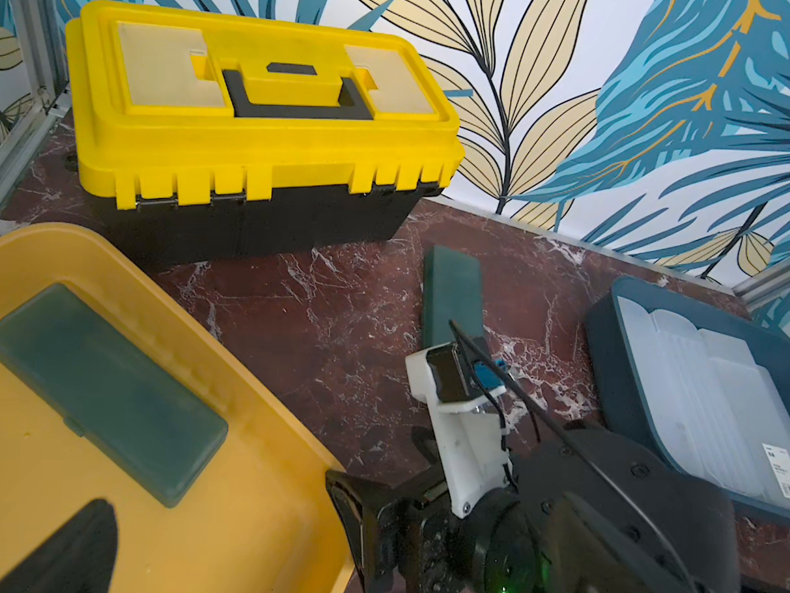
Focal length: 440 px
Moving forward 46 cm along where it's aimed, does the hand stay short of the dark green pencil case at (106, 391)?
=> No
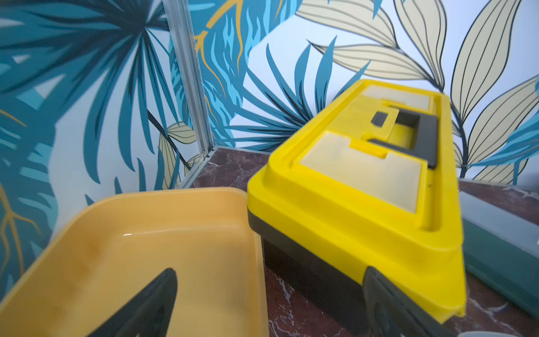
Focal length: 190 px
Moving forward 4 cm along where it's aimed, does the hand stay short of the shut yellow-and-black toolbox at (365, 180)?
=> Yes
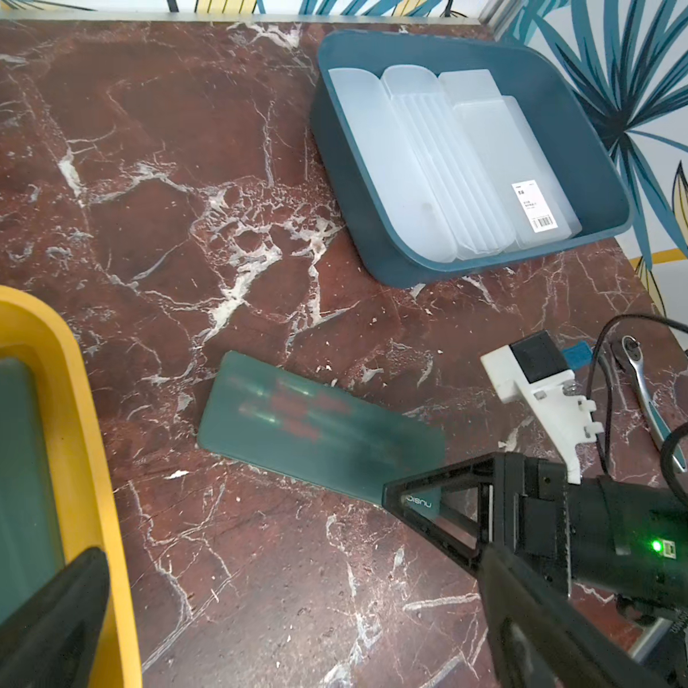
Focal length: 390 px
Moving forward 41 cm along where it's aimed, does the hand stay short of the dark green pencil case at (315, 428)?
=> No
